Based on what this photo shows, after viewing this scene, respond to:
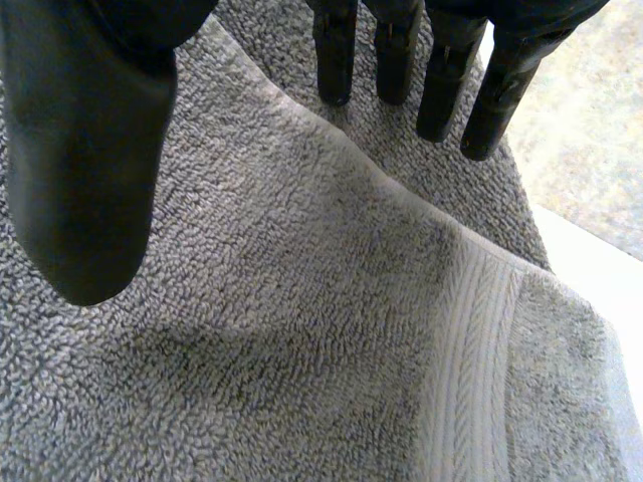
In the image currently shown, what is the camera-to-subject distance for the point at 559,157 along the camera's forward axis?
63.8cm

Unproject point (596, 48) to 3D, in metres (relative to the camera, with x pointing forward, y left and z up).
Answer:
(0.596, -0.423, 0.287)

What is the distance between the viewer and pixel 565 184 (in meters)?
0.63

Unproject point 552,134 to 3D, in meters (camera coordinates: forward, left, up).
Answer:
(0.652, -0.388, 0.172)

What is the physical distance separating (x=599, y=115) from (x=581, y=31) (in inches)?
5.69

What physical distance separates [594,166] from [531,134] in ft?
0.42

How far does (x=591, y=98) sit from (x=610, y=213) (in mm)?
180

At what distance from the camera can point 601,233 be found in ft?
1.87

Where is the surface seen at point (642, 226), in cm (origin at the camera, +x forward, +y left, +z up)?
(52.8, -43.7, 1.5)

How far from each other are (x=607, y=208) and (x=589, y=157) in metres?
0.09

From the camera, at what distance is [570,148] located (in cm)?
62.2

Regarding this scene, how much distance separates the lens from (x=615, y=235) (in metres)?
0.56

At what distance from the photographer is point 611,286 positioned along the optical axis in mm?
397

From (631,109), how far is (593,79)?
81 mm

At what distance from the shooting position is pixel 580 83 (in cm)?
61.3

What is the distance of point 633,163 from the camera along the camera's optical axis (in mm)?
541

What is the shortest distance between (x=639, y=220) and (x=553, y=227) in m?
0.11

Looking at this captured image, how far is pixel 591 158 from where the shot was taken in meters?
0.59
